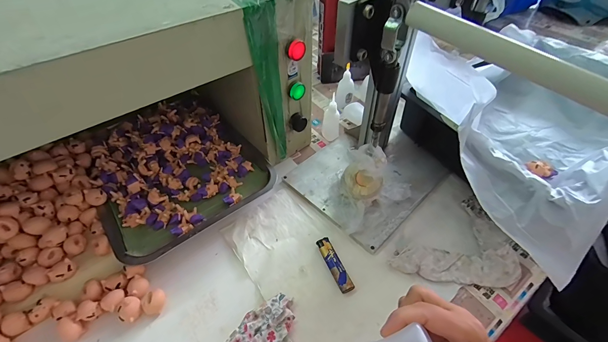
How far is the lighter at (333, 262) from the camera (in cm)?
41.1
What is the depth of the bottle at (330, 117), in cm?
56.5
